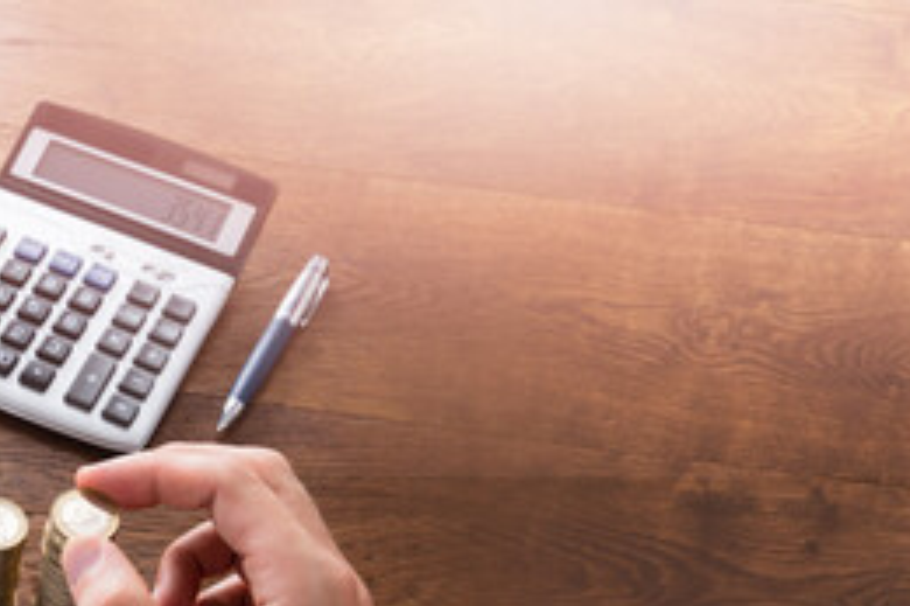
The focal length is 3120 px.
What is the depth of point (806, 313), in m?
1.397
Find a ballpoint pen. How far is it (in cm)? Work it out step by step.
Pixel: (278, 338)
Endpoints: (218, 432), (327, 260)
Span in the image = sqrt((327 - 218)^2 + (432 - 260)^2) = 204 px
Real span ≈ 8.6 cm
Depth = focal length * real span / span in the image = 3120 * 8.6 / 204 = 131.5 cm
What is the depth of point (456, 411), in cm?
131.9
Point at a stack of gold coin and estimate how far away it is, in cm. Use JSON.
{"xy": [57, 604], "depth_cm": 114.3}
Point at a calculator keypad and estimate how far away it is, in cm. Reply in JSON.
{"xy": [54, 324], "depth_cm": 126.6}
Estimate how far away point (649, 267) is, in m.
1.399
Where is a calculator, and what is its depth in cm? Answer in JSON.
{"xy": [85, 278], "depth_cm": 127.8}
